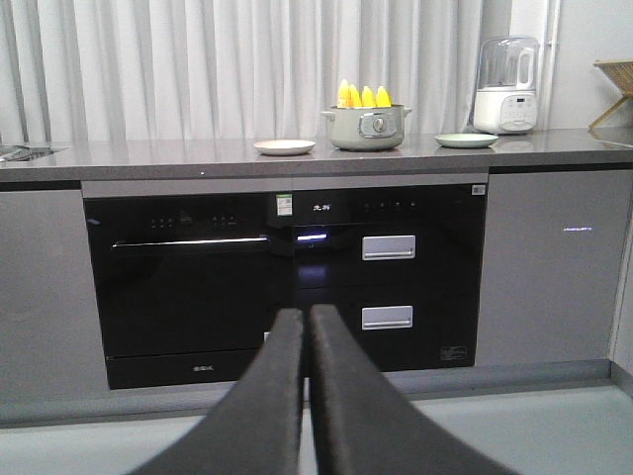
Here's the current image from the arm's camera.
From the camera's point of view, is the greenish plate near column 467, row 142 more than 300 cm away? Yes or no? no
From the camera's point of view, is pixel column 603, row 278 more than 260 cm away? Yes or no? no
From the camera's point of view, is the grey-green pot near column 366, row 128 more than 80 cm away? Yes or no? yes
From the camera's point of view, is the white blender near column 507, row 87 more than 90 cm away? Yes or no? yes
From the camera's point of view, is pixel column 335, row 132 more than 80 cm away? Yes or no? yes
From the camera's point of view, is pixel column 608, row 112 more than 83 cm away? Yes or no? yes
